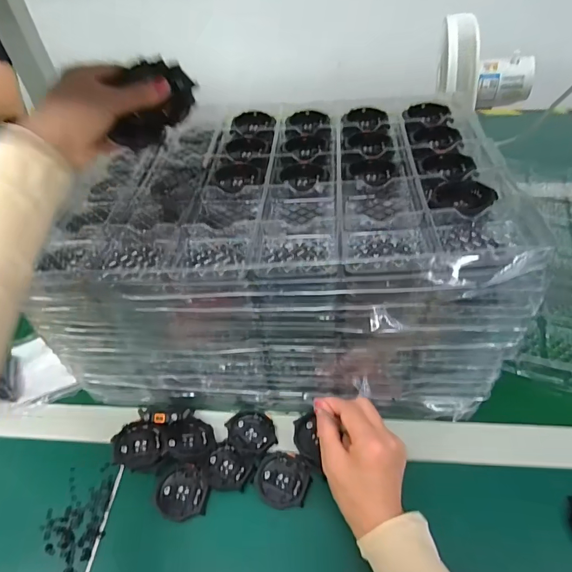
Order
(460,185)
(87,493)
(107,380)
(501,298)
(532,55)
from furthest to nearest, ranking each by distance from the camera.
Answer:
(532,55) → (107,380) → (87,493) → (460,185) → (501,298)

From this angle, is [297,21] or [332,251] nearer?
[332,251]

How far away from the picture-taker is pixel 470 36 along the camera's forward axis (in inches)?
37.20

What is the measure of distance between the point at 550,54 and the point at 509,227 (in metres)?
0.931

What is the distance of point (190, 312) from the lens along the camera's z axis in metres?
0.351

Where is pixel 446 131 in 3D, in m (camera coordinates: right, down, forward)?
(0.174, -0.168, 0.436)

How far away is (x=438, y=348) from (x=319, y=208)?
166 mm

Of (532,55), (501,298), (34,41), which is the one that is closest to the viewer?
(501,298)

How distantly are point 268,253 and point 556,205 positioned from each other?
590mm

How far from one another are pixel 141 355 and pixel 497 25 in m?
1.162

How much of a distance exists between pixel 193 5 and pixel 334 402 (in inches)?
38.33

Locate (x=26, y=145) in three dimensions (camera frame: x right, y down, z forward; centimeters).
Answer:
(-17.7, -9.6, 27.3)

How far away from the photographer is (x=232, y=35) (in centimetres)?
100.1

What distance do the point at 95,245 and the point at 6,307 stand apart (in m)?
0.111

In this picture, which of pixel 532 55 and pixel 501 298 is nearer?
pixel 501 298

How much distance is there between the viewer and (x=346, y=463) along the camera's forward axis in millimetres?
339

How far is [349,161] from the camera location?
0.422 m

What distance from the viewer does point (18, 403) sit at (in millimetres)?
474

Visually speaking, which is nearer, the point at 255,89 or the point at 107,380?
the point at 107,380

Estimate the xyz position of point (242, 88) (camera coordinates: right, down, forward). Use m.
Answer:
(-0.117, -0.531, 1.080)

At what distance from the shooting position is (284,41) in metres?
1.045

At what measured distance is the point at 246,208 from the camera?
1.270ft

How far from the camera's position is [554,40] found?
0.942 metres
